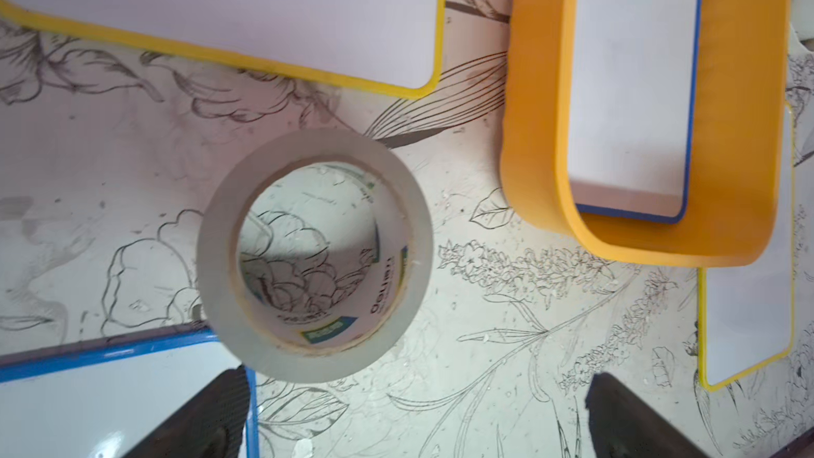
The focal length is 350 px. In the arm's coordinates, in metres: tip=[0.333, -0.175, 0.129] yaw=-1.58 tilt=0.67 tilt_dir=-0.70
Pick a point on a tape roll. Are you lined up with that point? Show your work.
Tape roll: pixel (306, 318)
Going straight down, the gripper lands at: (327, 293)
Offset right in the image ~ -0.013 m
Offset up in the image ~ -0.009 m
Image right, in the arm's axes = (cos(yaw), sin(yaw)) = (cos(-1.58), sin(-1.58)) = (-0.009, -1.000)
Image up, in the arm's axes = (-sin(yaw), cos(yaw)) = (1.000, -0.009)
Move = offset right * image right + offset up * image up = -0.013 * (-0.009, -1.000) + (-0.009) * (1.000, -0.009) = (-0.009, 0.013) m
Goal = tip + move = (0.333, -0.175) + (-0.009, 0.013) = (0.324, -0.162) m
Length of the move = sqrt((-0.009)**2 + 0.013**2) = 0.016 m
Lined up (within 0.02 m)? 0.016 < 0.02, so yes
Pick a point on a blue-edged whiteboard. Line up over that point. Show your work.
Blue-edged whiteboard: pixel (40, 421)
Going straight down, the gripper lands at: (327, 293)
Offset right in the image ~ -0.121 m
Offset up in the image ~ -0.038 m
Image right, in the arm's axes = (cos(yaw), sin(yaw)) = (cos(-1.58), sin(-1.58)) = (-0.009, -1.000)
Image up, in the arm's axes = (-sin(yaw), cos(yaw)) = (1.000, -0.009)
Move = offset right * image right + offset up * image up = -0.121 * (-0.009, -1.000) + (-0.038) * (1.000, -0.009) = (-0.037, 0.121) m
Goal = tip + move = (0.333, -0.175) + (-0.037, 0.121) = (0.296, -0.054) m
Length of the move = sqrt((-0.037)**2 + 0.121**2) = 0.127 m
Lined up to begin with (within 0.02 m)? 0.127 >= 0.02, so no
